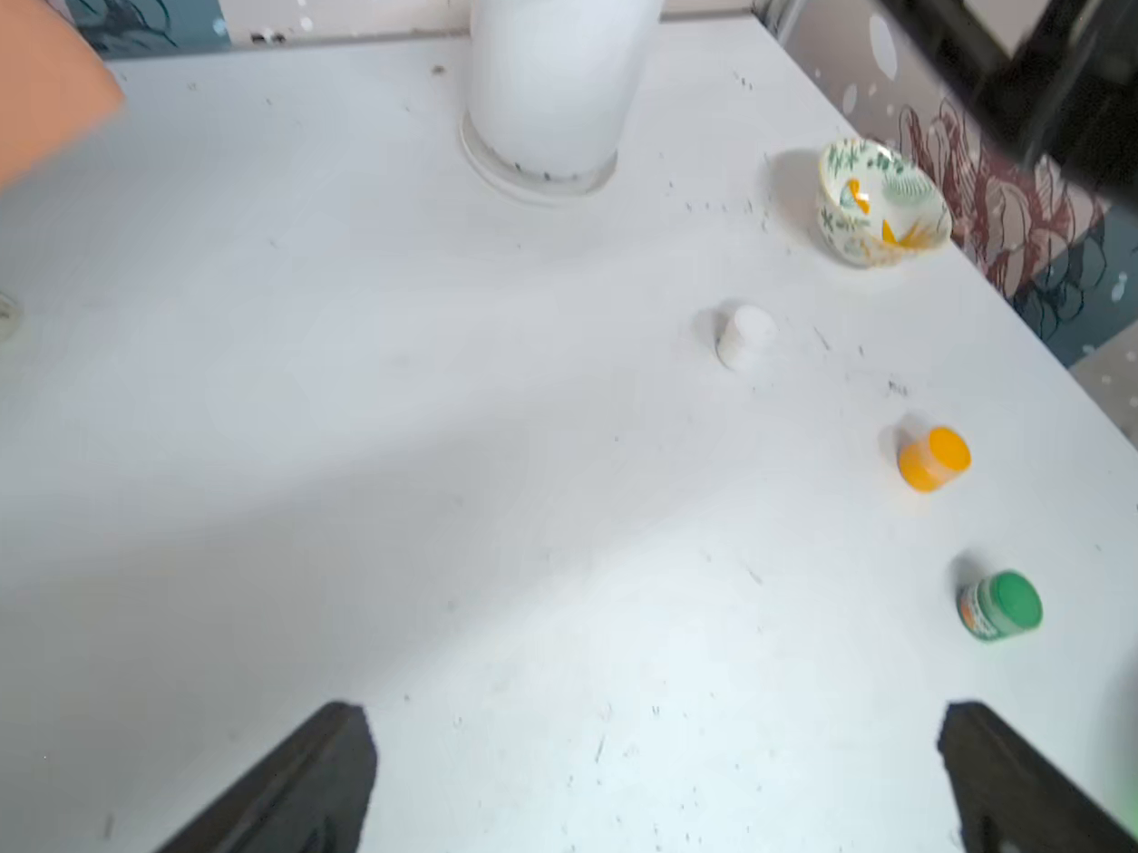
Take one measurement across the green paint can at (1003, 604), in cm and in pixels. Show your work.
True size ≈ 4.6 cm
Opposite edges: (961, 619), (1037, 594)
Size in the image = √((1037 - 961)² + (619 - 594)²) = 80 px
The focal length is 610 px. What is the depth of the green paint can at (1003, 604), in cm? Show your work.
Distance = focal length · true size / size in the image = 610 · 4.6 / 80 = 35.1 cm
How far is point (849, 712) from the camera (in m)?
0.33
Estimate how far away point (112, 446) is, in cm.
29.2
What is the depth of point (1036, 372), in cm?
53.1
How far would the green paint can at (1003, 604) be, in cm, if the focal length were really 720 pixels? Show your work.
Distance = focal length · true size / size in the image = 720 · 4.6 / 80 = 41.4 cm
